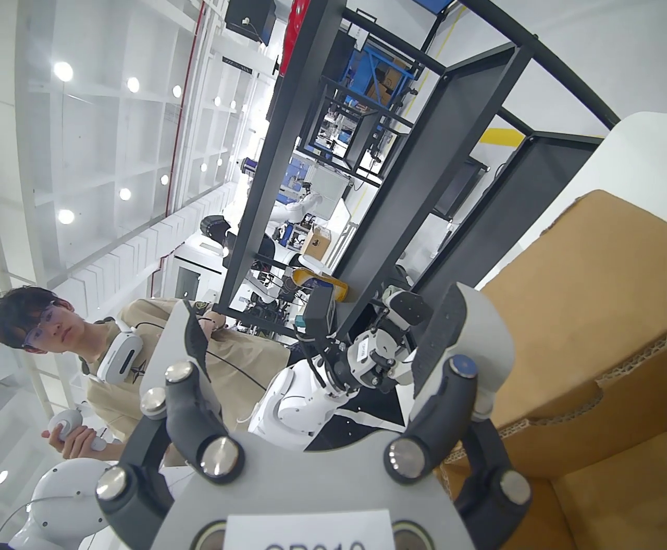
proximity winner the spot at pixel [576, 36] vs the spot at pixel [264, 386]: spot at pixel [264, 386]
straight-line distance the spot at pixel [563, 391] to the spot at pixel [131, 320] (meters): 0.947
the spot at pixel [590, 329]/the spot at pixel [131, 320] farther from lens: spot at pixel [131, 320]
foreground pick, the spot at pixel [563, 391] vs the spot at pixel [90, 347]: spot at pixel [563, 391]
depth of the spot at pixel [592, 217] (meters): 0.179
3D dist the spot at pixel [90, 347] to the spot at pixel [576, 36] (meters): 2.484
